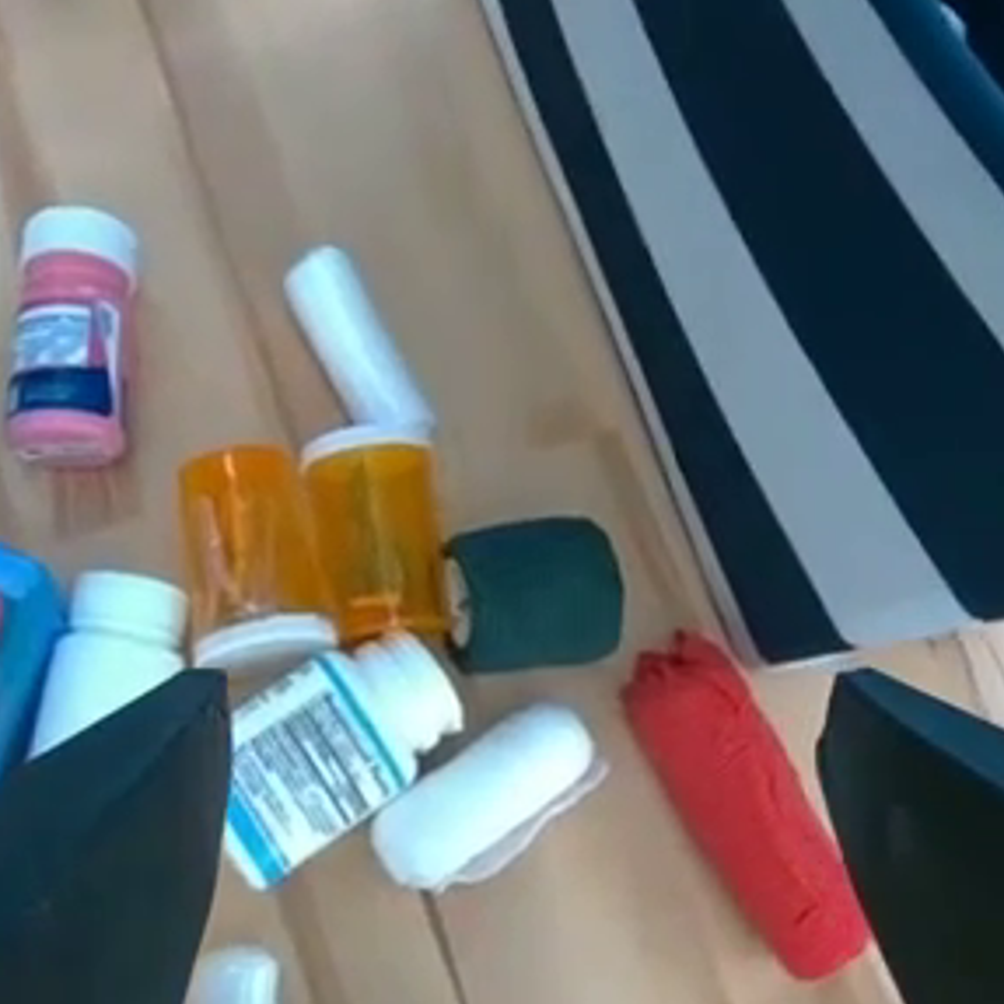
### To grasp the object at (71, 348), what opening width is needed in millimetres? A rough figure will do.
35

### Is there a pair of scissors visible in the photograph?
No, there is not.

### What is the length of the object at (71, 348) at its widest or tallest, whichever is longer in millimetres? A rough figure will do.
87

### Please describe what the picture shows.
Various medicine bottles, orange vials and rolls of different colours lie on a wood-patterned surface beside a striped item, with two dark gripper jaws in the foreground.

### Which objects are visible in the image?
Bottles, orange vials, wrapped rolls, striped item

